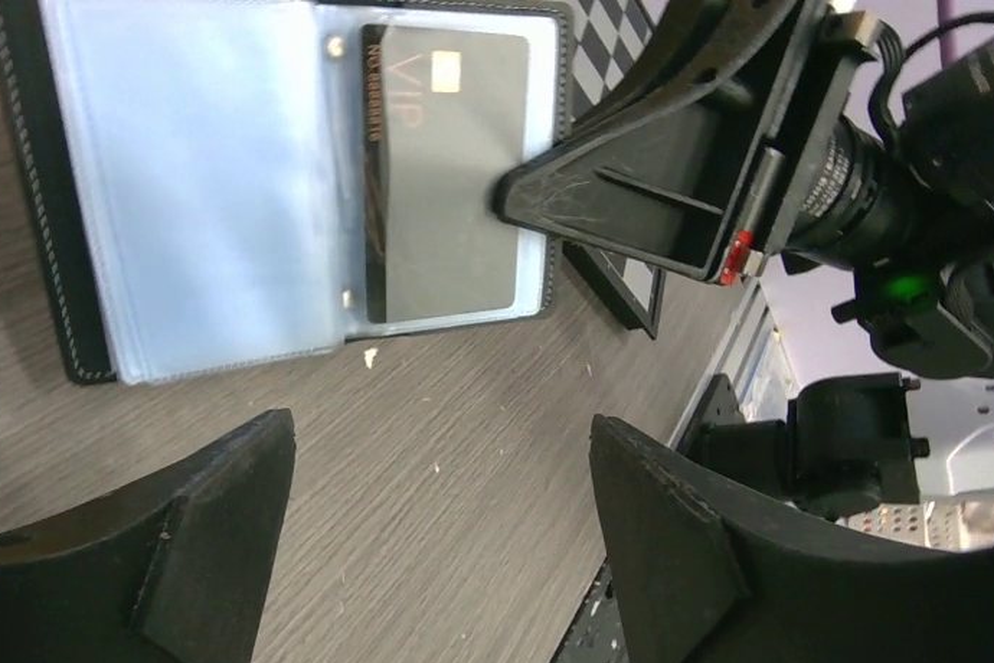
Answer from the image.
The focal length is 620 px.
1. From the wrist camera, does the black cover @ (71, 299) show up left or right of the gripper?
Left, that's it.
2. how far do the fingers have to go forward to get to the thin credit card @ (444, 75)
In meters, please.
0.088 meters.
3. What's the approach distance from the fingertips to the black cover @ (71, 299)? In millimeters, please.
I'd say 28 millimeters.
